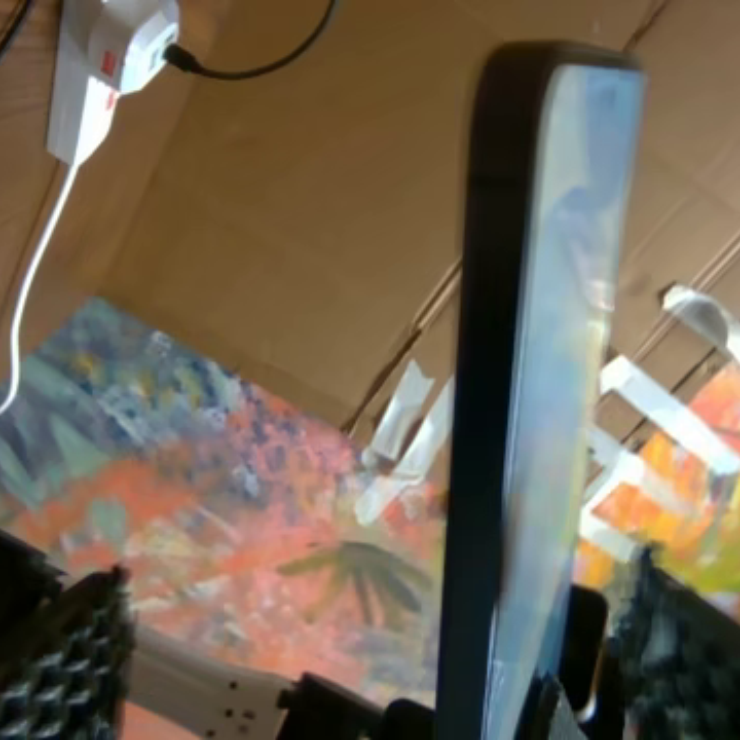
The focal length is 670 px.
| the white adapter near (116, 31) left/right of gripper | left |
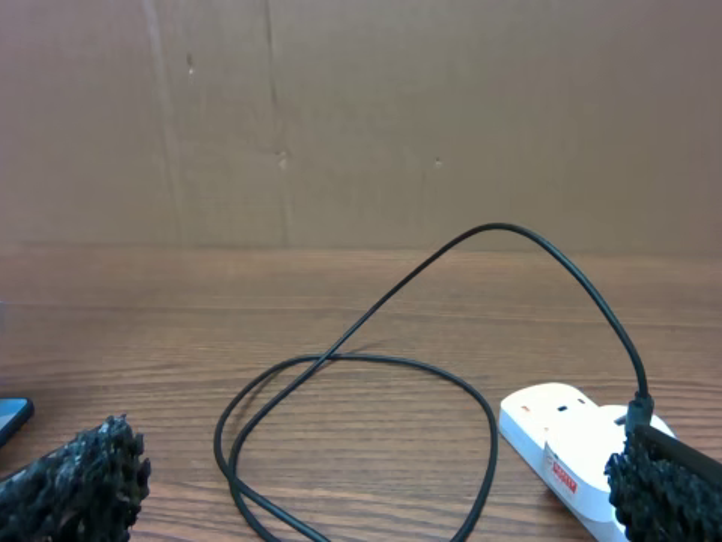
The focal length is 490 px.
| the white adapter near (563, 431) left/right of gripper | right |
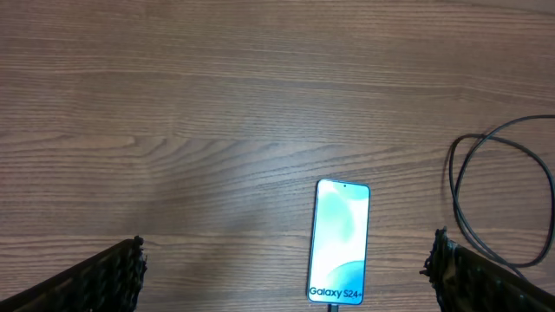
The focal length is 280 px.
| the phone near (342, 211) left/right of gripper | right |
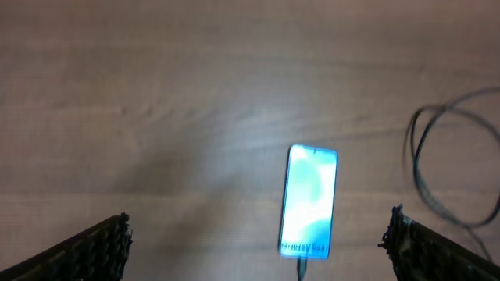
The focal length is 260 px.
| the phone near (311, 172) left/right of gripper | right |
